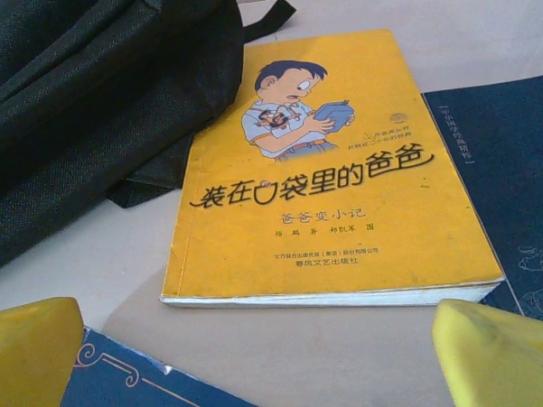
To centre the blue book at (490, 124) in view, should the wrist camera pan right or left? Answer: right
After mirroring the image top-to-bottom, which would appear higher, the yellow book at (324, 197) or the blue book at (490, 124)? Answer: the yellow book
Would the yellow book at (324, 197) have to shift left in the image to move horizontally toward the blue book at (490, 124)? Answer: no
If the image were displayed upside down on a monitor, which of the blue book at (490, 124) or the yellow book at (324, 197) would a viewer see further up the screen? Answer: the yellow book
